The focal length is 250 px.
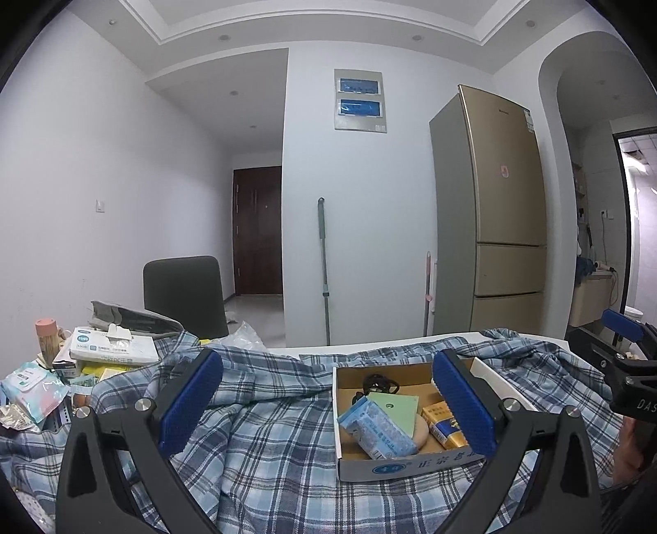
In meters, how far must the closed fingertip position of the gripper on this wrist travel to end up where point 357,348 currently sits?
0.421

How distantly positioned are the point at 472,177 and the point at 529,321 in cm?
83.6

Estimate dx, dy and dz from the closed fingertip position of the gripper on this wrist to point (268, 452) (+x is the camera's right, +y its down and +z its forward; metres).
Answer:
(-0.066, 0.160, 0.096)

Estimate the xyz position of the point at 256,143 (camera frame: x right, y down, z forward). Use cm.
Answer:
(-113.6, -209.5, 345.8)

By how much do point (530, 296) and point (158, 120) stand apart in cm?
312.5

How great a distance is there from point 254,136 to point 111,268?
9.057 ft

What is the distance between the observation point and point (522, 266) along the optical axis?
0.997m

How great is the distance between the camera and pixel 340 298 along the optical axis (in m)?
1.492

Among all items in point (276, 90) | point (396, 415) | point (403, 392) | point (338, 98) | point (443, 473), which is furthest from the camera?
point (276, 90)

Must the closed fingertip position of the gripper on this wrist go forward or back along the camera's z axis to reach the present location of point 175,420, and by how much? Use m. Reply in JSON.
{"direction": "back", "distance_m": 0.066}

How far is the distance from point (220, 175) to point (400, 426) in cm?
392.7

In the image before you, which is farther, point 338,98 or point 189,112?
point 189,112

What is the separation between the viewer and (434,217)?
1445 millimetres

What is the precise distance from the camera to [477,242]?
999 mm

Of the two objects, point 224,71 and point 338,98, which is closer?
point 338,98

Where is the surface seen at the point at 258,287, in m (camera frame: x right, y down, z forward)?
(-1.173, 0.173, 4.106)

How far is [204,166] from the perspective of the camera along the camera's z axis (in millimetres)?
2771

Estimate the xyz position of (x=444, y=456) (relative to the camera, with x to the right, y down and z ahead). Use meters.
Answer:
(0.109, 0.169, 0.176)

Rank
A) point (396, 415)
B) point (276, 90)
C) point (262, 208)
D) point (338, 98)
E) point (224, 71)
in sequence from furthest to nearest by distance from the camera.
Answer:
point (262, 208), point (276, 90), point (224, 71), point (338, 98), point (396, 415)

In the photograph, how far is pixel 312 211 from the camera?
1427mm

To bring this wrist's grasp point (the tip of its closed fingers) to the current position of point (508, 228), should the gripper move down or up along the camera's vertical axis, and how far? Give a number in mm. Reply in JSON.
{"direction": "up", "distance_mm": 269}

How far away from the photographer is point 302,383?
35.8cm

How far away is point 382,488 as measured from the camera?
176 millimetres

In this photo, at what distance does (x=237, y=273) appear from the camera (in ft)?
13.389

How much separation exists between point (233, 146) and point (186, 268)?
3.419 metres

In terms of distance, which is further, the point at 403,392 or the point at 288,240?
the point at 288,240

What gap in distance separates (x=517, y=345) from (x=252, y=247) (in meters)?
4.034
